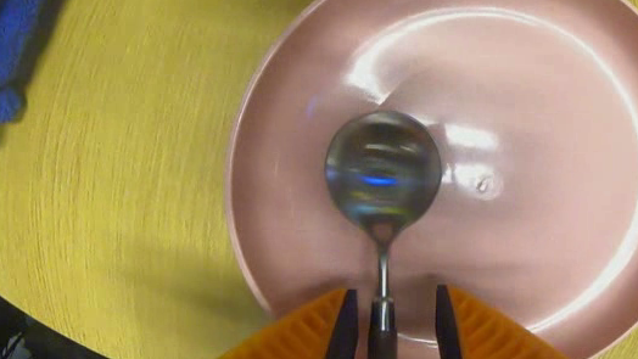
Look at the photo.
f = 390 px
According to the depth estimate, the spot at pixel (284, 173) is 6.1 inches from the camera.
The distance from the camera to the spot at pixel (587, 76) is 5.2 inches.
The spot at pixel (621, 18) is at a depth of 4.5 inches.
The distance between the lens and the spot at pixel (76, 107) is 7.1 inches.
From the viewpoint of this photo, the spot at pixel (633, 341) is 6.0 inches away.
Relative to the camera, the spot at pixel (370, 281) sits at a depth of 6.3 inches.
